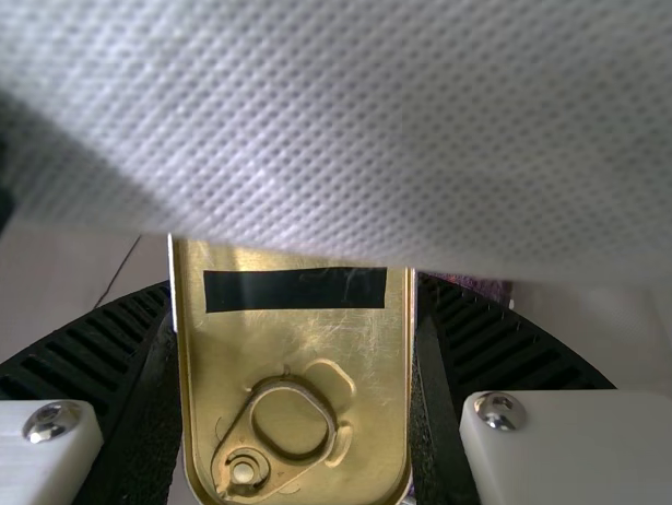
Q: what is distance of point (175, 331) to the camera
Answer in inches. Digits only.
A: 3.7
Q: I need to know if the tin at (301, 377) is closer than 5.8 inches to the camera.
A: yes
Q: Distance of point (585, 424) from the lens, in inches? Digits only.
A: 2.4
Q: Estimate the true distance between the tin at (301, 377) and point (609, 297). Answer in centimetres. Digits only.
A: 20.7
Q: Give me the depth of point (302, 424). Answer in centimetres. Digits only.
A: 9.8
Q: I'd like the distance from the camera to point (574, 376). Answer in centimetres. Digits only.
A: 7.6
